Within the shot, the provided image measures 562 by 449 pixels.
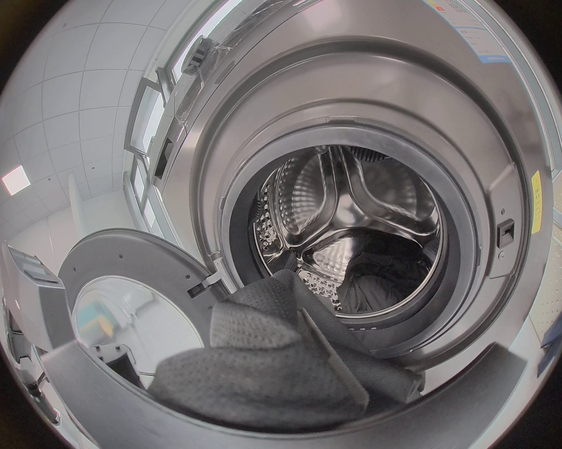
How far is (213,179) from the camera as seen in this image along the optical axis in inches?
7.78

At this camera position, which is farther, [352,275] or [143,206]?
[143,206]

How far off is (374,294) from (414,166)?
13.77 inches

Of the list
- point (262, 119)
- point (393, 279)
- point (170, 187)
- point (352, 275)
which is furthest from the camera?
point (352, 275)

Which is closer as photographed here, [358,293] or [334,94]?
[334,94]

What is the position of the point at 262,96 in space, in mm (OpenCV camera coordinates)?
(-18, -124, 121)

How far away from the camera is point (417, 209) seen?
12.29 inches

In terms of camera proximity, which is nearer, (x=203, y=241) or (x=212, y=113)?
(x=212, y=113)

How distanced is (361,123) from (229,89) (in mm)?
141

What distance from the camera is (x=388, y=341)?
154mm

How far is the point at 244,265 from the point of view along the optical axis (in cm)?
25.7

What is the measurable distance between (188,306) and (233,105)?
0.312 m

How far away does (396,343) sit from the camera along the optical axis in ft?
0.460

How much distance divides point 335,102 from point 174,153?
254mm

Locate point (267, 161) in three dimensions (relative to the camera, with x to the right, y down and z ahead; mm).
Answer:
(-13, -60, 140)

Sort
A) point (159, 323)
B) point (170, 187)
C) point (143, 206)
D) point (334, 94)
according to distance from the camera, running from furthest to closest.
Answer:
point (143, 206) → point (170, 187) → point (159, 323) → point (334, 94)

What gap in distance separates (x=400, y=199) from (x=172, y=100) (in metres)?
0.539

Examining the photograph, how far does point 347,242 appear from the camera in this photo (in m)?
0.435

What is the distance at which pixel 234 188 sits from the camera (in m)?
0.173

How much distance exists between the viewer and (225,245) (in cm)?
22.4

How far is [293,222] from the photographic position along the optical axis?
1.686 feet

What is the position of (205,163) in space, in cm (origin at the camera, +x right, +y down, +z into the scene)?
(-10.6, -8.4, 19.1)

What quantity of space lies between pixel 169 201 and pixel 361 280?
0.512 metres
